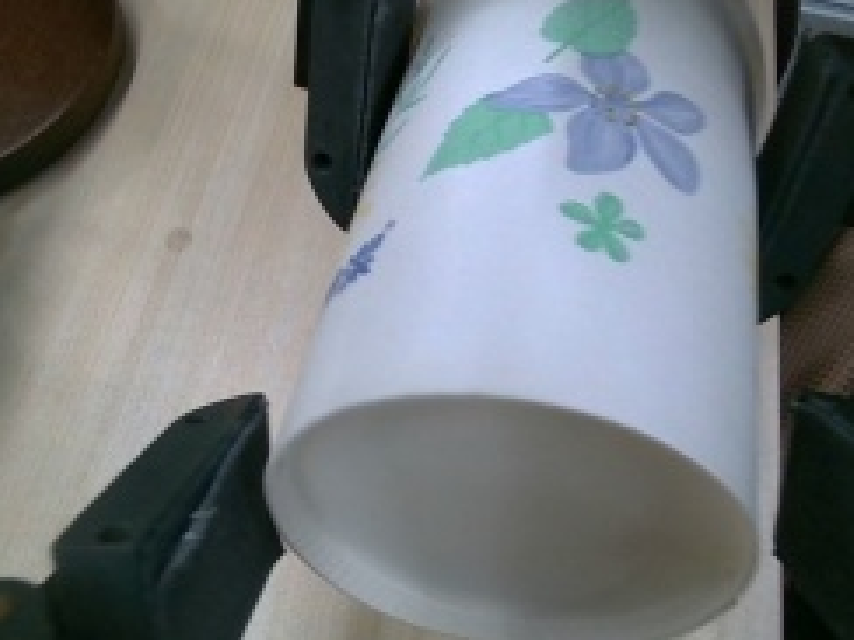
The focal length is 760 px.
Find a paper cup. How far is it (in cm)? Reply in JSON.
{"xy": [509, 477], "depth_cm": 6.7}
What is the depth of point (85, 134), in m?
0.190
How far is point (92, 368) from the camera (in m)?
0.167
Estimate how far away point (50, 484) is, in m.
0.157
